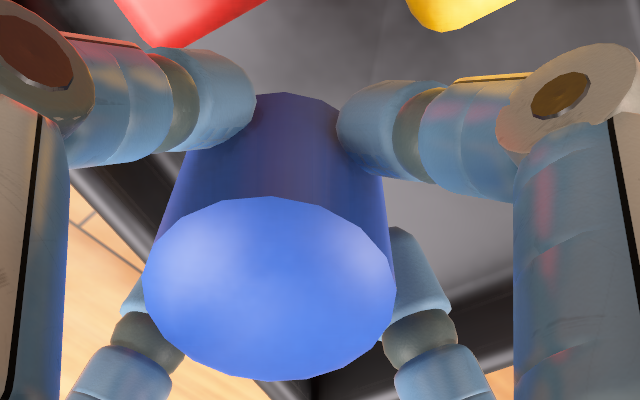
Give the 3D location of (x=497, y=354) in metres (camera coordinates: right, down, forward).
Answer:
(0.071, 0.061, 0.244)

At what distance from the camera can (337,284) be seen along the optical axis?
0.121 m

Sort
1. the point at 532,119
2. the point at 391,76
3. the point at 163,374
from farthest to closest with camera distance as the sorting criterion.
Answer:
1. the point at 391,76
2. the point at 163,374
3. the point at 532,119

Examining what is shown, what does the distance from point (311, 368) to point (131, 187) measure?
105 millimetres

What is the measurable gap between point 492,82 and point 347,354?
66 millimetres

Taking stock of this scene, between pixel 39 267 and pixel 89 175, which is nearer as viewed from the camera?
pixel 39 267

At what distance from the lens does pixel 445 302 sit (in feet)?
0.509

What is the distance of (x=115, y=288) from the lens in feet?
0.948

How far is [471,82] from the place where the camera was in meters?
0.108

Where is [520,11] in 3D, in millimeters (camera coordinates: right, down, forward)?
(66, -62, 202)

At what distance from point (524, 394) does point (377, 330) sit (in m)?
0.074

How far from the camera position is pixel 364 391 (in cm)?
26.2

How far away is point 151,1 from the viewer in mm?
151

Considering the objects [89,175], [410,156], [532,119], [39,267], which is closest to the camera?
[39,267]

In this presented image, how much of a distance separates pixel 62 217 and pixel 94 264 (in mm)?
222

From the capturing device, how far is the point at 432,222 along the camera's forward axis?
252 millimetres

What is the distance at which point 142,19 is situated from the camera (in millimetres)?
154

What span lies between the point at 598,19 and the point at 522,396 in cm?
17.9

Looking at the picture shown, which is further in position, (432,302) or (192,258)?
(432,302)

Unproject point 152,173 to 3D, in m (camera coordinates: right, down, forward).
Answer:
(-0.062, -0.010, 0.226)

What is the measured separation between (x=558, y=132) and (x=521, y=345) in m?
0.030

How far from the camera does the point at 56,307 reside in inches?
2.52
